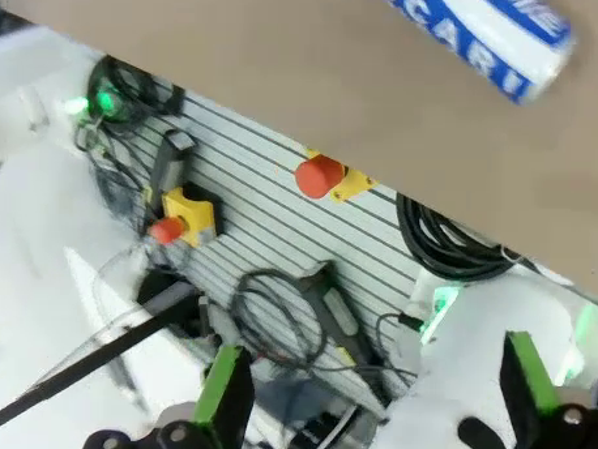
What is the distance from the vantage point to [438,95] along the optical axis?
0.873 ft

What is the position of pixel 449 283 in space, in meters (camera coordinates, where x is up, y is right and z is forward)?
(-0.059, 0.146, 0.443)

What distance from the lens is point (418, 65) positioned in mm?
264

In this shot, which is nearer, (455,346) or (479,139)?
(479,139)

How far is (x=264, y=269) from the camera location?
2.138 ft

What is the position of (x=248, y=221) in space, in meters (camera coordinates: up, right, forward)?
(0.004, -0.069, 0.644)

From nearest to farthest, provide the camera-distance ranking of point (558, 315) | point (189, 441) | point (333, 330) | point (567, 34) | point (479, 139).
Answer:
point (189, 441)
point (567, 34)
point (479, 139)
point (558, 315)
point (333, 330)

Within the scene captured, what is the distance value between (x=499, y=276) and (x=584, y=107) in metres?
0.23

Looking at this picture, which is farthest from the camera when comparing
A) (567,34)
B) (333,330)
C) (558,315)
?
(333,330)

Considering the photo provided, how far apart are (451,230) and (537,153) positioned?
0.18 m

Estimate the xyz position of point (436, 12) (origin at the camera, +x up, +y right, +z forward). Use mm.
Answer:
(87, 56, 176)

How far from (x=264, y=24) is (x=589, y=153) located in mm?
235

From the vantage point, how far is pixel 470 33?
17.4 centimetres

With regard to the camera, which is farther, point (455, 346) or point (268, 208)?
point (268, 208)

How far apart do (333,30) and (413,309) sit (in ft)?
1.04

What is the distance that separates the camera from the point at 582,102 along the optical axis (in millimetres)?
209

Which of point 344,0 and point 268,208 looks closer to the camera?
point 344,0

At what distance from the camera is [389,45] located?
26.9 cm

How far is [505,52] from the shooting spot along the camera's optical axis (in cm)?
17.0

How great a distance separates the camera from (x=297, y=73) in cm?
32.8

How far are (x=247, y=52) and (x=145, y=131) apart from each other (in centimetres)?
38.6

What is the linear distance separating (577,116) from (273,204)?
420mm

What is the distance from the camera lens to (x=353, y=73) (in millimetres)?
298
